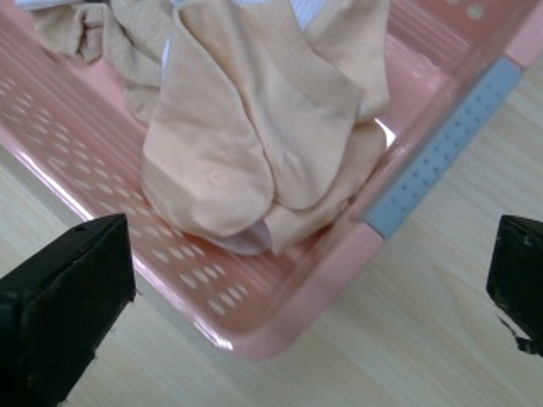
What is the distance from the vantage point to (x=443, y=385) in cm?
19.5

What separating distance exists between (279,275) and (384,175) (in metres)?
0.079

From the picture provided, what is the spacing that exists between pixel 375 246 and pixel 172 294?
0.073 metres

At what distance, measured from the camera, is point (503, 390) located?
0.192 metres

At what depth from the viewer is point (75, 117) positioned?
8.94 inches

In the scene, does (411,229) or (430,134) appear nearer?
(430,134)

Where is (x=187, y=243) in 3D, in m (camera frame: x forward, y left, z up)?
(0.190, 0.043, -0.020)

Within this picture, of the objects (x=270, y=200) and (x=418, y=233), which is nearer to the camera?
(x=270, y=200)

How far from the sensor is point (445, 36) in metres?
0.212

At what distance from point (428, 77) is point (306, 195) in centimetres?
10.7

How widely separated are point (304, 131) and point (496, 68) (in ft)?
0.281

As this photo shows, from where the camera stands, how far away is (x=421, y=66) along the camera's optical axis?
0.214 metres

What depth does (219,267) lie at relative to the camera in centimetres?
19.2

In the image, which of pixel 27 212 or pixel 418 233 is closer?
pixel 418 233

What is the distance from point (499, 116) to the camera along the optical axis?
0.208m

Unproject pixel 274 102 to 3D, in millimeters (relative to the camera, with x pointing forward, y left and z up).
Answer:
(182, -1, 50)

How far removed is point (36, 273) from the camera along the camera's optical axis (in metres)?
0.062
